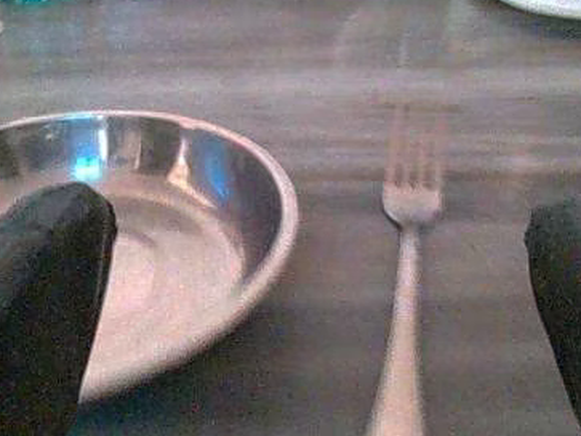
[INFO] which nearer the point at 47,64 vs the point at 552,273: point at 552,273
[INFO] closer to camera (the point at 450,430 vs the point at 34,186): point at 450,430
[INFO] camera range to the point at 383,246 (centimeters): 21.3
